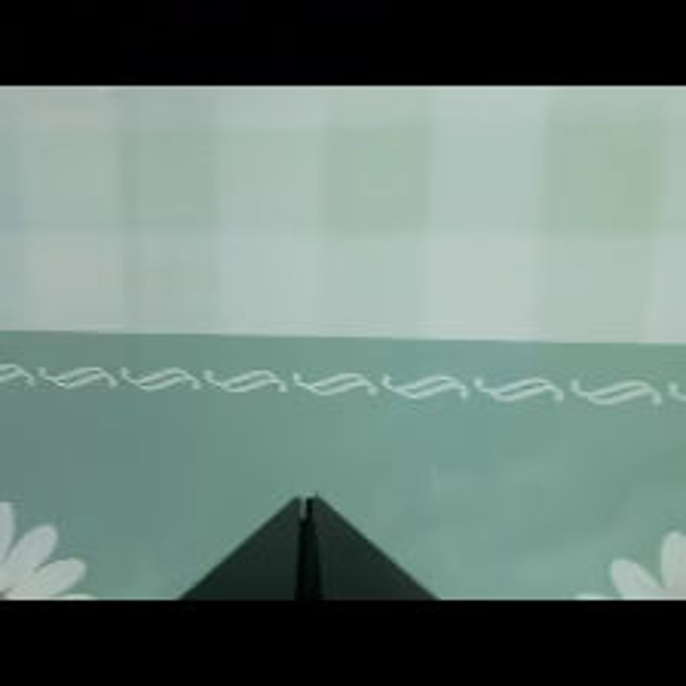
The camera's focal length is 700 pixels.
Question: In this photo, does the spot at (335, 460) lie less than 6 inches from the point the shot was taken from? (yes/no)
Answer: No

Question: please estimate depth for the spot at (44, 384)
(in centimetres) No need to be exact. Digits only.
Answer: 31

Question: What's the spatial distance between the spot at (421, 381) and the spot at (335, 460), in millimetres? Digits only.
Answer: 51

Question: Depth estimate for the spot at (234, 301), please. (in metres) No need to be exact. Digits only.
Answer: 0.30

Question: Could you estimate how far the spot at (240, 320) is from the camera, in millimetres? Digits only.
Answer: 297

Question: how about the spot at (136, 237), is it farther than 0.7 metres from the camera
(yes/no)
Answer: No

